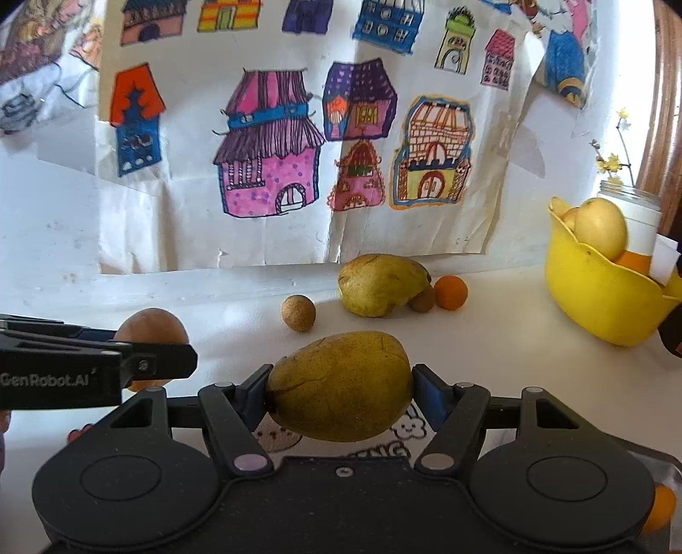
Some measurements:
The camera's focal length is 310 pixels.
Prompt: Compute the depth of the spot at (361,288) in camera coordinates. Use cm. A rough figure will do. Return JSON.
Response: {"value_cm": 24}

Prompt: What's the camera's distance to the spot at (409,229) (cm)? A rough figure will do. Return JSON.
Response: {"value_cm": 28}

Prompt: How much distance separates the camera from the spot at (599,149) (cm)? A rough figure will do. Return JSON.
Response: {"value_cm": 27}

Prompt: What's the camera depth reading for the spot at (426,312) (cm)? A rough figure will do. Return JSON.
Response: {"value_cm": 28}

Prompt: Now determine: the spot at (498,199) or the spot at (365,383), which is farther from the camera? Return JSON.
Response: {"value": "spot at (498,199)"}

Prompt: So how far away from us is the spot at (114,250) in this picture (cm)? A rough figure will do. Return JSON.
Response: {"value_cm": 19}

